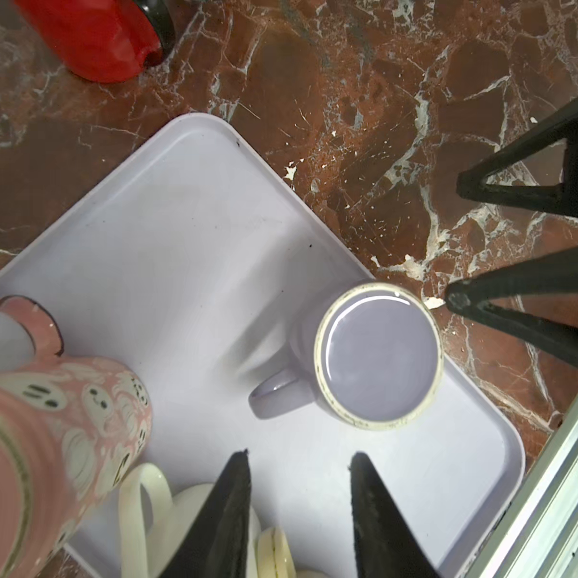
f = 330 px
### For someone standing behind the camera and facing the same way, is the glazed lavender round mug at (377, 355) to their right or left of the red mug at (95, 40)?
right

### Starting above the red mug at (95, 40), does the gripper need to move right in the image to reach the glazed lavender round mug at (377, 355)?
yes

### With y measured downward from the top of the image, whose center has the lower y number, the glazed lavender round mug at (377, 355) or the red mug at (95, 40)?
the red mug

